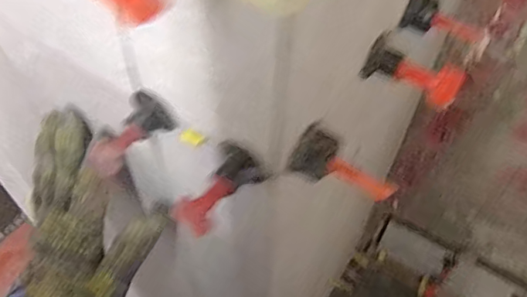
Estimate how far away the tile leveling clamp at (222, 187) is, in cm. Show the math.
Edge pixels: (179, 221), (251, 154)
Actual span ≈ 5.4 cm
Span in pixels = √((251 − 179)² + (221 − 154)²) = 98 px
Focal length ≈ 500 px
Distance = focal length × actual span ÷ span in pixels = 500 × 5.4 ÷ 98 = 27.6 cm
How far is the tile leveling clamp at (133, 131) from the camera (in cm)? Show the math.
Edge pixels: (89, 163), (162, 104)
Actual span ≈ 5.6 cm
Span in pixels = √((162 − 89)² + (163 − 104)²) = 94 px
Distance = focal length × actual span ÷ span in pixels = 500 × 5.6 ÷ 94 = 29.8 cm
